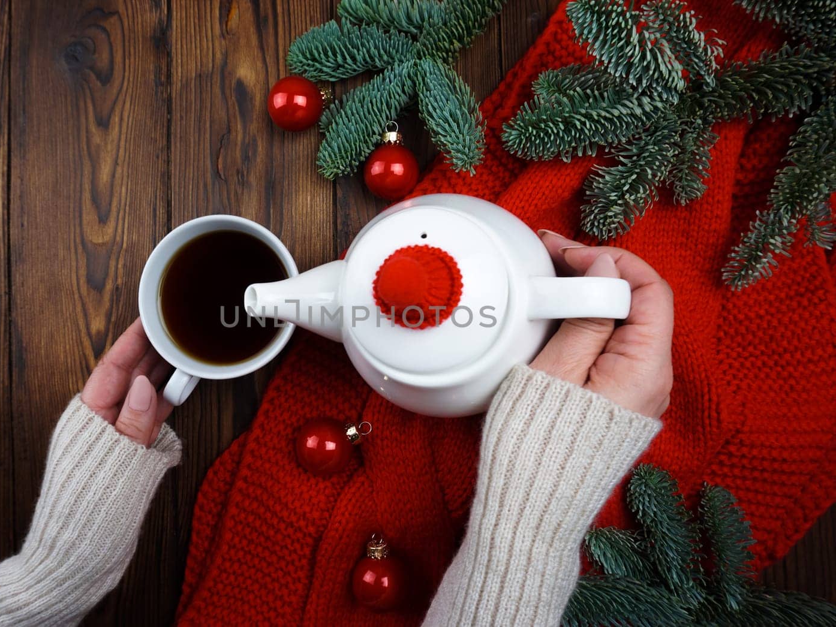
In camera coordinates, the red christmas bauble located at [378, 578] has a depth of 0.434 m.
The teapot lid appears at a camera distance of 0.301 m.
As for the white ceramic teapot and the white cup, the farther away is the white cup.
